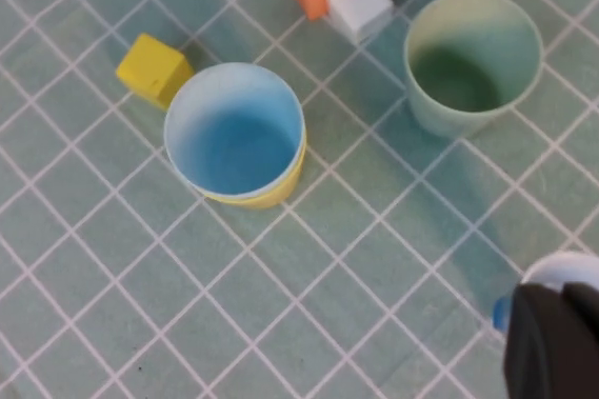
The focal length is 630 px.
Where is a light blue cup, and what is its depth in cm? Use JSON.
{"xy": [234, 122], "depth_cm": 42.9}
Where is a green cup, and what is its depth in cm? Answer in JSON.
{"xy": [472, 48], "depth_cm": 44.4}
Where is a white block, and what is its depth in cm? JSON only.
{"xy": [360, 6], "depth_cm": 46.0}
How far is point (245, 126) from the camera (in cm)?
43.8
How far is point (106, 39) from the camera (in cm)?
50.0
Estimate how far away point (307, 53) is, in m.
0.485
